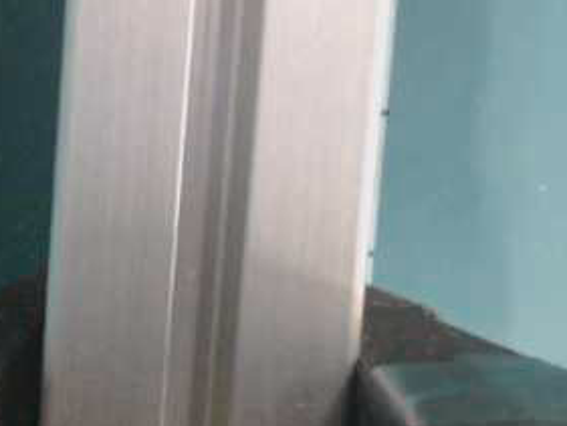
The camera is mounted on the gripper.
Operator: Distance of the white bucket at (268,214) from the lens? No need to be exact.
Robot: I can't answer that: there isn't a white bucket in the photo.
Operator: Give the pixel coordinates of a rail.
Robot: (224,221)
Operator: Determine whether the spot at (160,382) is positioned at a distance of less than 17 centimeters from the camera. Write 1 for yes and 0 for no.
Robot: 1
